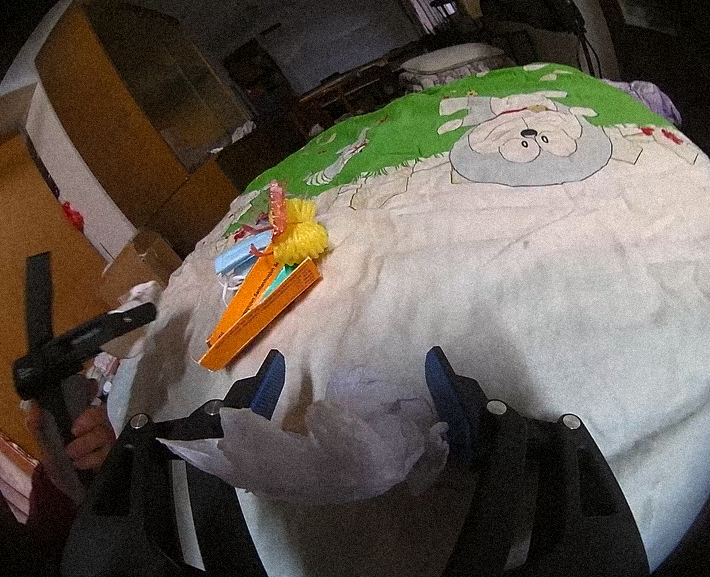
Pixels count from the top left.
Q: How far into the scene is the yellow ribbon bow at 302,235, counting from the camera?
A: ~177 mm.
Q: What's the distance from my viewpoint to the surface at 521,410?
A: ~77 mm.
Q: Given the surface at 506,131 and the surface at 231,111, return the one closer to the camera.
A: The surface at 506,131.
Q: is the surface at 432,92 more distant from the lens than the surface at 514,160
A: Yes.
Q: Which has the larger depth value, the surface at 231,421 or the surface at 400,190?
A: The surface at 400,190.
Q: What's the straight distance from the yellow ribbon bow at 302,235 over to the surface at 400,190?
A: ~95 mm.
